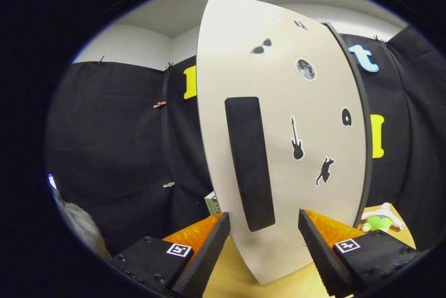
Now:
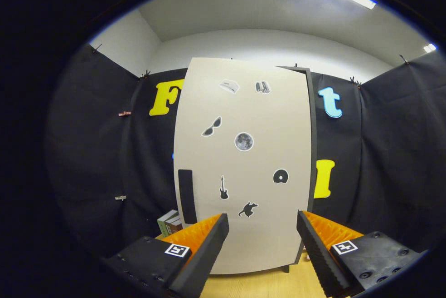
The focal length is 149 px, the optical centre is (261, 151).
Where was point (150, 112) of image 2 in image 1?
[185, 96]
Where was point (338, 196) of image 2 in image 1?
[392, 155]
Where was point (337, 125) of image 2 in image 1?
[378, 79]
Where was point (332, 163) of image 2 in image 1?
[381, 118]
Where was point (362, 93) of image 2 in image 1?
[391, 50]
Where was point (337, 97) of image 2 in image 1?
[368, 53]
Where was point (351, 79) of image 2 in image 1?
[375, 37]
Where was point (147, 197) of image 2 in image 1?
[197, 179]
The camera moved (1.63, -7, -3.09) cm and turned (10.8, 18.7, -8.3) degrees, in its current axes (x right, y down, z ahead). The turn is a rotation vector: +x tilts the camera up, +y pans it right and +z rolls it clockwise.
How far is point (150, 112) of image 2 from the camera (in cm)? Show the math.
In image 1: (185, 96)
Lens distortion: too large to triangulate
Depth ≈ 73.3 cm
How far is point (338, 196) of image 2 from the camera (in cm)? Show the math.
In image 1: (392, 155)
Lens distortion: too large to triangulate
Depth ≈ 84.8 cm
